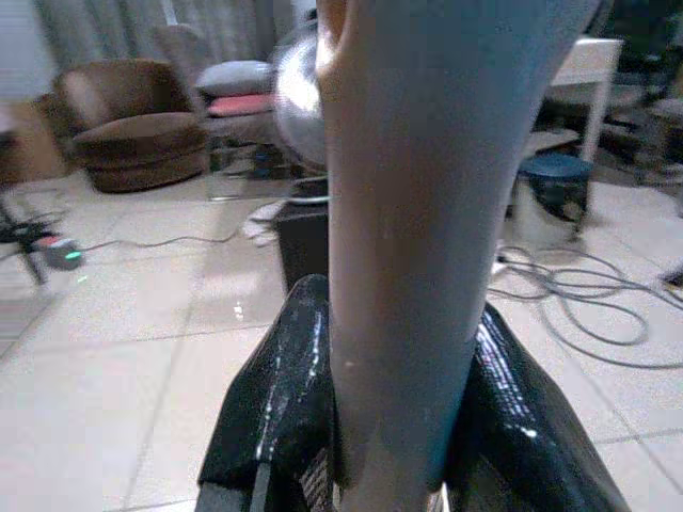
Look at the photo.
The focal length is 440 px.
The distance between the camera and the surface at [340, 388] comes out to 6.1 cm.
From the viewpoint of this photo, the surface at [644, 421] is 93.5 cm away.
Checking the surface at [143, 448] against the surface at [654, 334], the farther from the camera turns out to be the surface at [654, 334].
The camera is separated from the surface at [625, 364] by 106.3 cm.
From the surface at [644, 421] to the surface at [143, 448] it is 108.8 cm.
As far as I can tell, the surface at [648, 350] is 109.8 cm from the camera.
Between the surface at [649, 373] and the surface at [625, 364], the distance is 5.0 cm.
